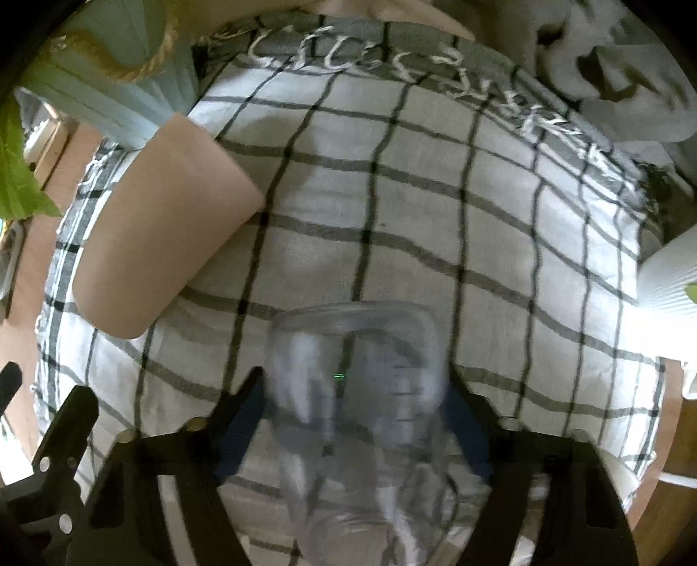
I want to know how far the surface at (527, 264) is from the camera. Answer in meters. Round it. Just the number. 0.16
I want to know how far the surface at (496, 369) is from the camera. Answer in meters. Round it. Just the number. 0.15
I want to know how far the surface at (173, 166) is from the camera. Answer in meters. Round it. Just the number. 0.09
I want to know how far the surface at (480, 382) is from the camera. Answer in meters. Round it. Just the number. 0.14
I want to know how far the surface at (396, 102) is from the camera. Answer in meters. Round it. Just the number. 0.17
I want to know how far the surface at (347, 205) is from the camera. Answer in meters. Round it. Just the number. 0.16
Need depth of the surface at (561, 353) from the camera. Answer in meters. Round it. Just the number. 0.15
